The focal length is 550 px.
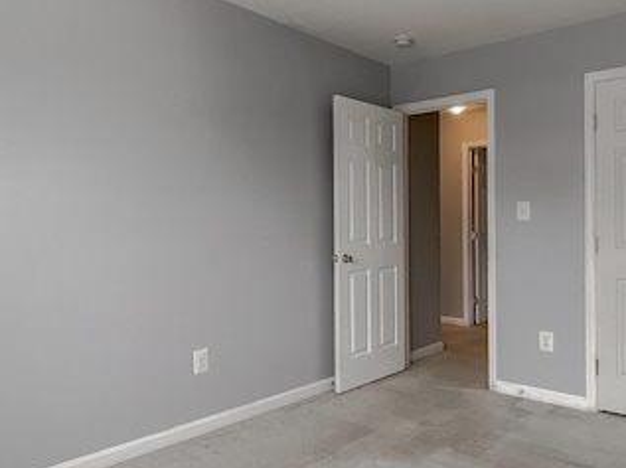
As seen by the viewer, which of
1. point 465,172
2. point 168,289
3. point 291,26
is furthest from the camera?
point 465,172

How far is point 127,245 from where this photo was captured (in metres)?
2.78

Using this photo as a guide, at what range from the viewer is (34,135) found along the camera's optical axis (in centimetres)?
248

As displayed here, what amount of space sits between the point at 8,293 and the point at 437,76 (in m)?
2.96

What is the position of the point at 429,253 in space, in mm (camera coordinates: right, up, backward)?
(1024, -166, -4682)

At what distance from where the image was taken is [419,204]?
15.2ft

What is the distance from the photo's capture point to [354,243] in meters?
3.72

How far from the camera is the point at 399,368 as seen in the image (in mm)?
4119

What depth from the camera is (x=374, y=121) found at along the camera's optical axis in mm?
3845

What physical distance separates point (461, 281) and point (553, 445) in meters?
3.31

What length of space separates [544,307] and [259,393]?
1836mm

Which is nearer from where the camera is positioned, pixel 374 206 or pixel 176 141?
pixel 176 141

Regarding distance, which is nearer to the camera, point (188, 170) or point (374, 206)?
point (188, 170)

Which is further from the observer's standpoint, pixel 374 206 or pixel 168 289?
pixel 374 206

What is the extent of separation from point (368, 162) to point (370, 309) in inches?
40.2

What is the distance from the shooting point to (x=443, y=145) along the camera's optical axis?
5.80 meters

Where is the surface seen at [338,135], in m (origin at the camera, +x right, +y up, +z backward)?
(0.18, 0.65, -3.60)

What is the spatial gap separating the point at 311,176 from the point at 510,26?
5.19ft

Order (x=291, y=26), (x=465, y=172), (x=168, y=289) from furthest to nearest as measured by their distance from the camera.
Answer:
(x=465, y=172), (x=291, y=26), (x=168, y=289)

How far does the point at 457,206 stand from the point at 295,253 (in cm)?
293

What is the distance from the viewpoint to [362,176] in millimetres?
3773

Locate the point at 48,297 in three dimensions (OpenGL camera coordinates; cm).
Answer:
(-112, -27, -254)

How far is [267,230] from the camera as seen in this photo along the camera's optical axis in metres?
3.40
